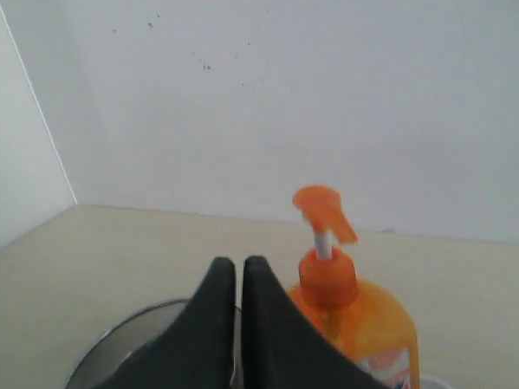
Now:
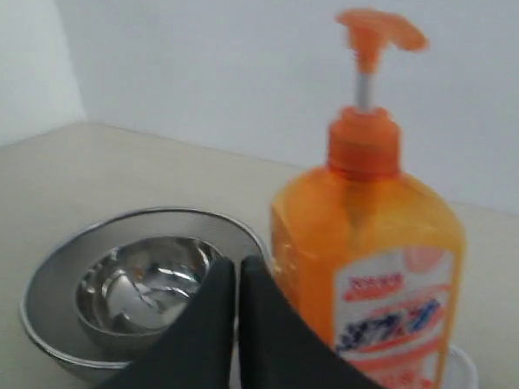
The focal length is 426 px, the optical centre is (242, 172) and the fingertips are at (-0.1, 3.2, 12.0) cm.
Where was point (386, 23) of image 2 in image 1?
[327, 215]
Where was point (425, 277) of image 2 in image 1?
[389, 370]
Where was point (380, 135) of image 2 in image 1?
[339, 275]
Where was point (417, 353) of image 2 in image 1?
out of view
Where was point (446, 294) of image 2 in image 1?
[409, 375]
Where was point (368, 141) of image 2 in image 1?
[331, 281]
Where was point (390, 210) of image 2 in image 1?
[355, 329]
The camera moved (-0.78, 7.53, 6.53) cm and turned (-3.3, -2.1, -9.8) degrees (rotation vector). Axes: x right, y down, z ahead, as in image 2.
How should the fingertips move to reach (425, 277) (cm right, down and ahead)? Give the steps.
Same point in image 1: (389, 370)
Lens distortion: small
Without the rotation = (389, 370) rotated by (3.3, 2.1, 9.8) degrees = (369, 366)
Shift in y = 366 − 277 = 89 px
Pixels from centre = 366 − 172 = 194 px
Depth = (focal length × move down − pixels from centre × move ahead) / shift = (426 × 7.53 − 194 × 6.53) / 89 = (3207.78 − 1266.82) / 89 = 1940.96 / 89 = 21.8 cm
Right of the camera = (x − centre x) × depth / focal length = (425 − 242) × 21.8 / 426 = 9.4 cm
Down from the camera = (y − centre y) × depth / focal length = (277 − 172) × 21.8 / 426 = 5.4 cm
Offset = (right, down, depth) − fingertips = (9.4, 5.4, 21.8) − (-0.1, 3.2, 12.0) = (9.5, 2.2, 9.8) cm
Is that point where the fingertips would close? no
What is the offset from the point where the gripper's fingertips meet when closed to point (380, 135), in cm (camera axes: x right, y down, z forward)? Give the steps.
Same point in image 1: (339, 275)
Lens distortion: small
Without the rotation = (339, 275) rotated by (3.3, 2.1, 9.8) degrees = (337, 266)
Shift in y = 266 − 135 = 131 px
Pixels from centre = 266 − 172 = 94 px
Depth = (focal length × move down − pixels from centre × move ahead) / shift = (426 × 7.53 − 94 × 6.53) / 131 = (3207.78 − 613.82) / 131 = 2593.96 / 131 = 19.8 cm
Right of the camera = (x − centre x) × depth / focal length = (380 − 242) × 19.8 / 426 = 6.4 cm
Down from the camera = (y − centre y) × depth / focal length = (135 − 172) × 19.8 / 426 = -1.7 cm
Offset = (right, down, depth) − fingertips = (6.4, -1.7, 19.8) − (-0.1, 3.2, 12.0) = (6.5, -4.9, 7.8) cm
Is that point where the fingertips would close? no
